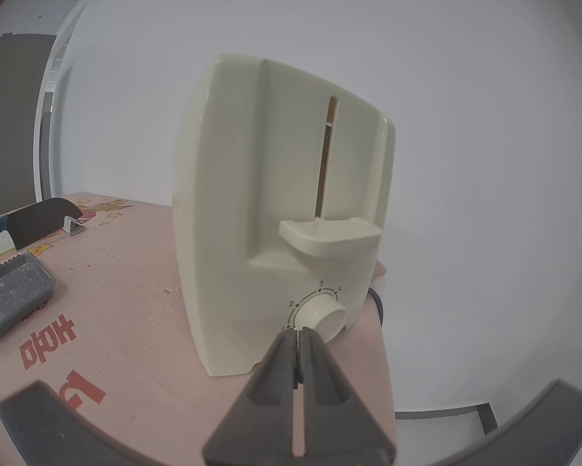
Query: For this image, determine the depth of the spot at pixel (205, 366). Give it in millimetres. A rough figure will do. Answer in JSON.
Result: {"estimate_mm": 93}
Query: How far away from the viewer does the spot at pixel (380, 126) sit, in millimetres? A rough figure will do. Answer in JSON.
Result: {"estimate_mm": 96}
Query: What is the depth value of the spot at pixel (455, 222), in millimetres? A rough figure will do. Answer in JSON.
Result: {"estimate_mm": 277}
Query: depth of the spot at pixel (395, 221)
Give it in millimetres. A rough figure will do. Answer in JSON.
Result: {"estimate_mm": 311}
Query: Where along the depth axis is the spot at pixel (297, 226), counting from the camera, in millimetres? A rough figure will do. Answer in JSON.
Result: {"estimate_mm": 76}
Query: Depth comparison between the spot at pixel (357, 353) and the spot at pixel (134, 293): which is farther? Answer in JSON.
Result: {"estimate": "spot at pixel (134, 293)"}
